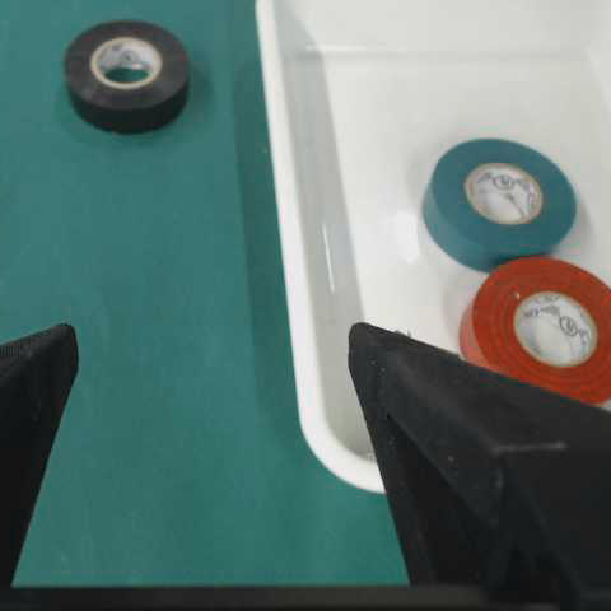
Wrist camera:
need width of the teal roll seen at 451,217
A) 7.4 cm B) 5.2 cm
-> A)
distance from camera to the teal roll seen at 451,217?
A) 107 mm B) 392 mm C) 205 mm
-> B)
